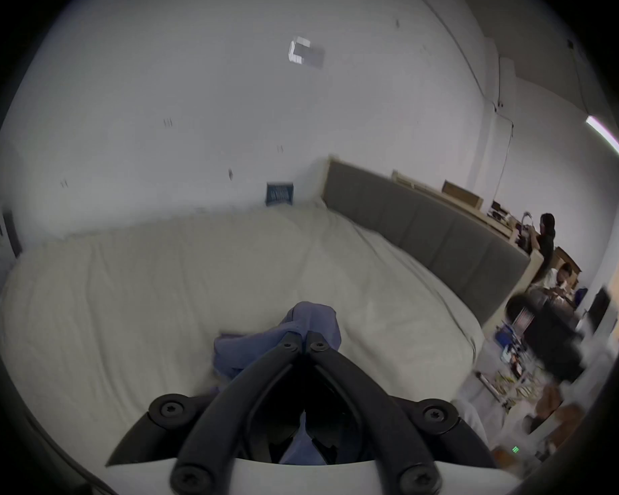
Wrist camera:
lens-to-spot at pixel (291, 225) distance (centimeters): 86
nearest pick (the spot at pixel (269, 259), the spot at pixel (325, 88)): spot at pixel (269, 259)
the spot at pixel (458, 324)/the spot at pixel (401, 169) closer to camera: spot at pixel (458, 324)
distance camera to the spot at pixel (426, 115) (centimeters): 144
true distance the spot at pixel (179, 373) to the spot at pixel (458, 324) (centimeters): 78
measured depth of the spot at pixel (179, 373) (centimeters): 25
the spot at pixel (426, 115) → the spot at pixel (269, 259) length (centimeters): 214
